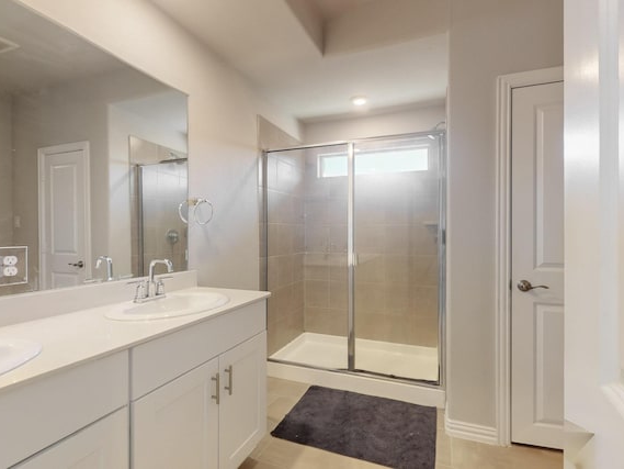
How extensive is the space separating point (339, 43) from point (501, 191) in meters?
1.45

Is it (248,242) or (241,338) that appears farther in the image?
(248,242)

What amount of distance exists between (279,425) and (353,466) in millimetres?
535

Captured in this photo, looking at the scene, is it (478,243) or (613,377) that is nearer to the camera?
(613,377)

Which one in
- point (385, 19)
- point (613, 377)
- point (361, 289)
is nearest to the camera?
point (613, 377)

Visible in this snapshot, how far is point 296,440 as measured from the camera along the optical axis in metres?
1.87

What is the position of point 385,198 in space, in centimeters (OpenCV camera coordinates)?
(71, -35, 319)

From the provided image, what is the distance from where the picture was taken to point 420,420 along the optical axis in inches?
83.1

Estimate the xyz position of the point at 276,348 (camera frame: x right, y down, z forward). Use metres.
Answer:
(-0.32, 1.03, 2.94)

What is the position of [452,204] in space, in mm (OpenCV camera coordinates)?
(830, -175, 1961)

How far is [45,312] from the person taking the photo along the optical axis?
123cm

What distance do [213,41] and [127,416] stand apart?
206 cm

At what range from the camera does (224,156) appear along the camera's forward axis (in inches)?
89.3

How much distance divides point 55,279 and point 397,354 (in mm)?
2751

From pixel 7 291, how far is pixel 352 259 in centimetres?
229

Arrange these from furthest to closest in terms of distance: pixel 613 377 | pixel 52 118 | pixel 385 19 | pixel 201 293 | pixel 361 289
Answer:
pixel 361 289 > pixel 385 19 > pixel 201 293 > pixel 52 118 > pixel 613 377

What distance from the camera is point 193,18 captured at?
183 cm

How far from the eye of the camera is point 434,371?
2.76 metres

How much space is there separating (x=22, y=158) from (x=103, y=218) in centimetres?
38

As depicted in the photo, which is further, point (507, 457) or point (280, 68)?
point (280, 68)

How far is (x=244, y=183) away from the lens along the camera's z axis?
8.27 feet

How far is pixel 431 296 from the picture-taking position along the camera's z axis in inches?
120

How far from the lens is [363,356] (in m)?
3.03
